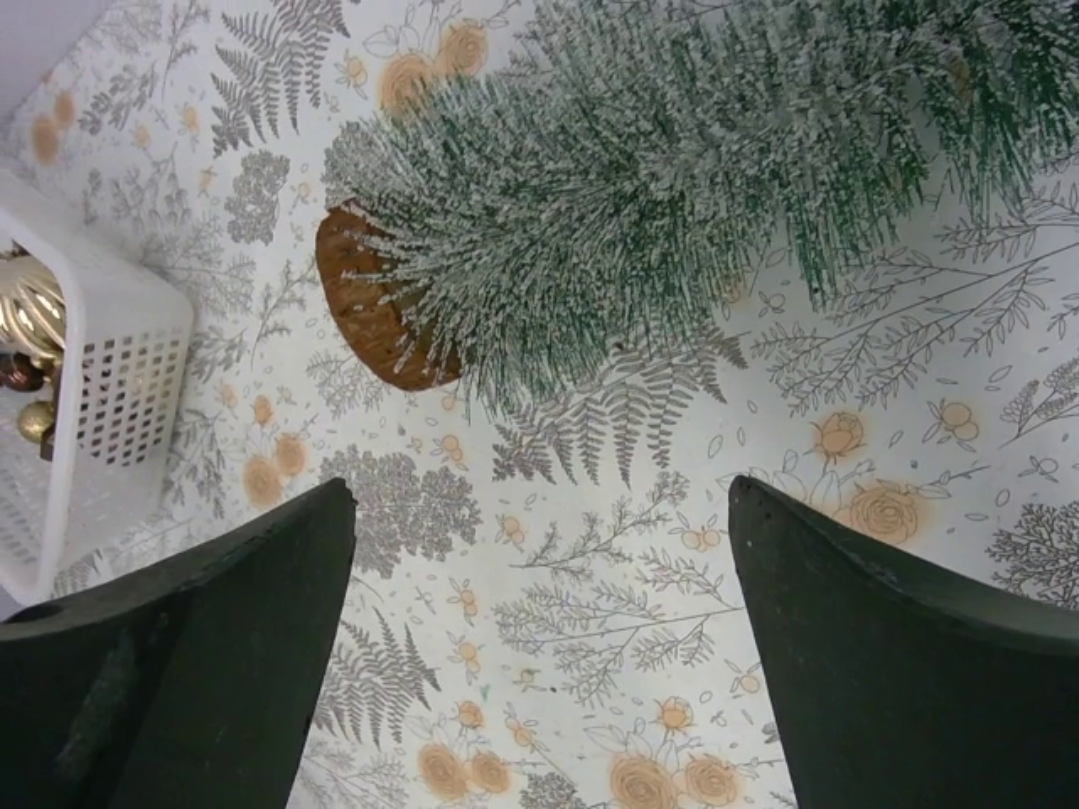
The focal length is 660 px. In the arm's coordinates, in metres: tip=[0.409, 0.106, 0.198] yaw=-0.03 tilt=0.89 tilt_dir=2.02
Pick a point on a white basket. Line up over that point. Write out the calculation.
White basket: pixel (64, 506)
Where the gripper would land: (739, 412)
Offset right in the picture: about -0.401 m
Offset up in the picture: about -0.070 m
Picture right, in the arm's axes = (cos(yaw), sin(yaw)) = (cos(-0.03), sin(-0.03)) = (1.000, -0.030)
Picture up, in the arm's axes = (-sin(yaw), cos(yaw)) = (0.030, 1.000)
Move = offset right * picture right + offset up * picture up = -0.401 * (1.000, -0.030) + (-0.070) * (0.030, 1.000) = (-0.403, -0.058) m
Target = tip + move = (0.409, 0.106) + (-0.403, -0.058) = (0.006, 0.048) m
Distance to move = sqrt((-0.403)^2 + (-0.058)^2) = 0.407 m
Lined up before moving (within 0.02 m)? 0.407 >= 0.02, so no
